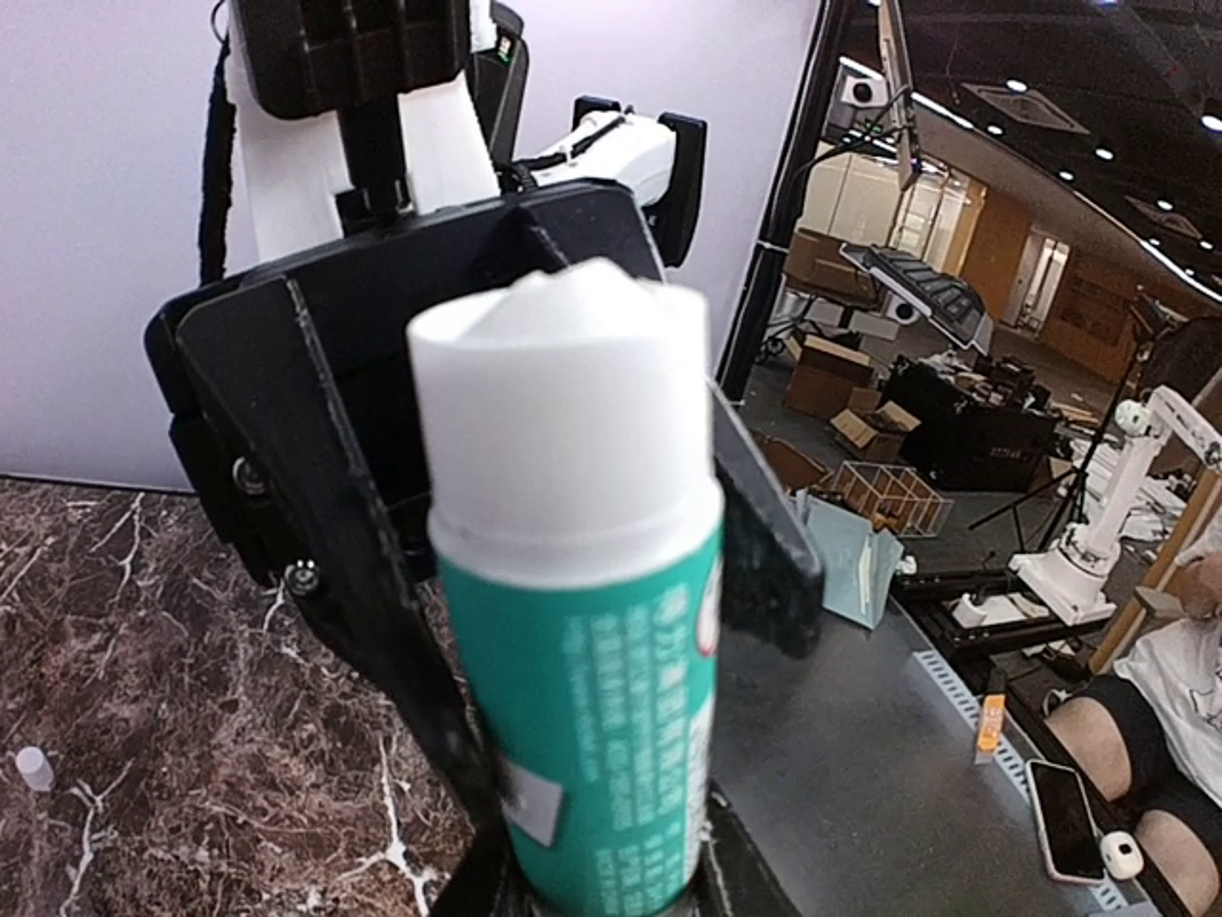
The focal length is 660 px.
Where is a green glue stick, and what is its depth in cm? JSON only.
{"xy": [575, 520], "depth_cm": 4.2}
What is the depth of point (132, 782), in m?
0.344
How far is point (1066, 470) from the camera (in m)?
3.368
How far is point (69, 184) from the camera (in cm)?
50.6
